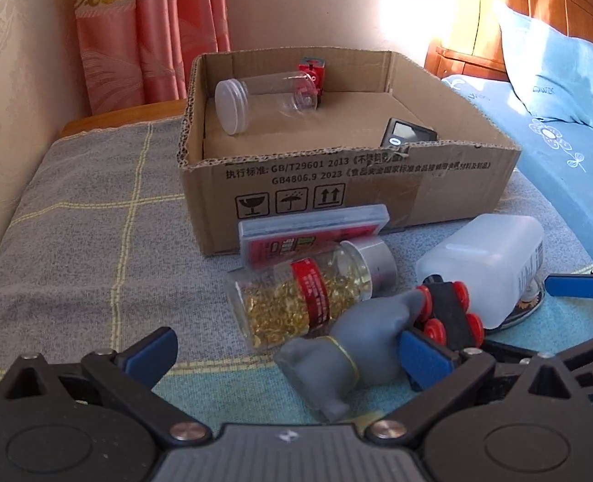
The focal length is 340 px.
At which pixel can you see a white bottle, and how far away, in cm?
(485,263), 16.3 cm

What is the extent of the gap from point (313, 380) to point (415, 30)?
1.234m

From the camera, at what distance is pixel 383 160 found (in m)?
0.199

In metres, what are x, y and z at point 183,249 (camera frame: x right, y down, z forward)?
(-0.080, 0.005, 0.234)

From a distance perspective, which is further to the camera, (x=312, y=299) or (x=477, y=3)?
(x=477, y=3)

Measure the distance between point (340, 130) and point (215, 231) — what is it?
0.605 feet

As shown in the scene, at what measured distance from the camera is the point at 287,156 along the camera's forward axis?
0.183 meters

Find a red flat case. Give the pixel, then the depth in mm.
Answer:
[311, 235], 189 mm

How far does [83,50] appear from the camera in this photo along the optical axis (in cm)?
38.1

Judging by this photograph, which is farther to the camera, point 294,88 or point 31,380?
point 294,88

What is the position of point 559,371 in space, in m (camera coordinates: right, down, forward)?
(0.073, 0.035, 0.068)

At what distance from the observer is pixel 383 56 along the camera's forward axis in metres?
0.384

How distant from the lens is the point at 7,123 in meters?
0.245

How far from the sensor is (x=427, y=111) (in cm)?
34.3

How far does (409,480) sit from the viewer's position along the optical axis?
4.4cm

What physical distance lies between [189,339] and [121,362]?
0.099 m

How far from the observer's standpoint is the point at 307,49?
1.181ft

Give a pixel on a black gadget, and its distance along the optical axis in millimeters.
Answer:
[409,134], 307 millimeters

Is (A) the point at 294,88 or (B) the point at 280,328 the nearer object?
(B) the point at 280,328

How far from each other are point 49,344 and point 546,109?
1214 millimetres

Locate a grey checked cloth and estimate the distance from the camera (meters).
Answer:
[86, 240], 0.228 meters
